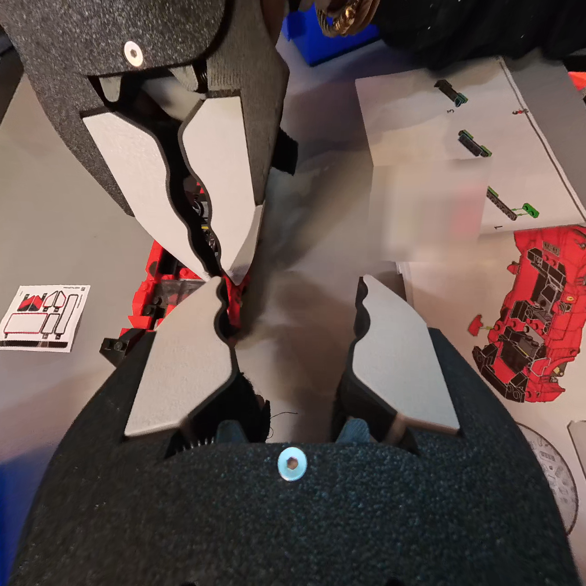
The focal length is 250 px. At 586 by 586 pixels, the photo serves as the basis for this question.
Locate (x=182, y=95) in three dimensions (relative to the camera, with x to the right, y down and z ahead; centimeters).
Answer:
(-4.7, -8.4, 10.5)

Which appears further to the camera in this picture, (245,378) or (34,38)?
(245,378)

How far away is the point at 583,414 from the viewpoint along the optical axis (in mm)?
129

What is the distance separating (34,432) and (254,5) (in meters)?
0.264

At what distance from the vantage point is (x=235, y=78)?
0.290ft

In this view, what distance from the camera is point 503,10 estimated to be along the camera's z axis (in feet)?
0.558

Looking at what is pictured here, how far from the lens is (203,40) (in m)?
0.079

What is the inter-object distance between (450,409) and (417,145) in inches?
8.34

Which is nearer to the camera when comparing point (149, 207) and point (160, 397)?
point (160, 397)

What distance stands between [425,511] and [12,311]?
29.6 cm

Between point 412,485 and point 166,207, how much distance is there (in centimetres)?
13.2

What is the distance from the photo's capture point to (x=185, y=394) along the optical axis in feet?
0.222

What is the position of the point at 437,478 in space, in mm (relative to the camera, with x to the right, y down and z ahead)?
(28, 36, 48)

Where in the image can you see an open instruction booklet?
(444, 158)

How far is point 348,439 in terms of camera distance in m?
0.057

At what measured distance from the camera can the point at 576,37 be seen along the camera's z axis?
18.5 centimetres

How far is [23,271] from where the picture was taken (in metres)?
0.212
